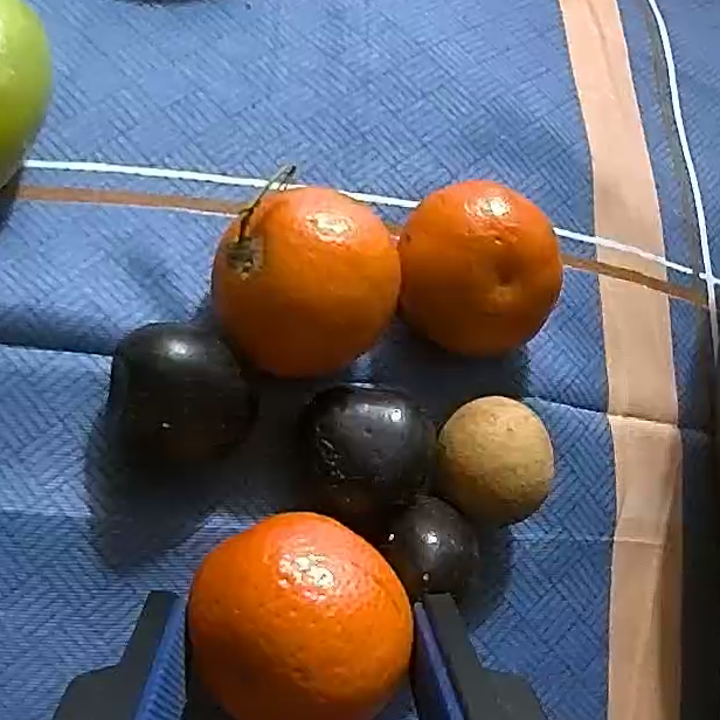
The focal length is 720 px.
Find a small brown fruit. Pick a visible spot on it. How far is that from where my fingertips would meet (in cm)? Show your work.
Where the fingertips would meet: at (288, 609), depth: about 13.1 cm
Small brown fruit: at (492, 459), depth: about 13.2 cm
Ahead = object depth - fingertip depth = 13.2 - 13.1 = 0.1 cm
Right of the fingertips: about 3.9 cm
Down from the fingertips: about -2.8 cm
Distance = sqrt(ahead^2 + right^2 + down^2) = sqrt(0.1^2 + 3.9^2 + (-2.8)^2) = 4.8 cm
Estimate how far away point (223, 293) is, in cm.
12.8
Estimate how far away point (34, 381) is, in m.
0.134
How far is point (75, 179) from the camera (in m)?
0.143
